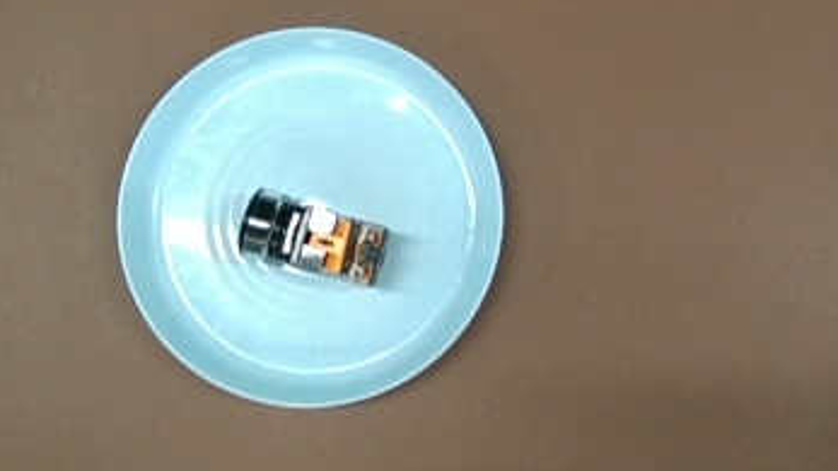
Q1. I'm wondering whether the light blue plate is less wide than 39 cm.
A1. Yes.

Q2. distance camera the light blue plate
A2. 47.7 cm.

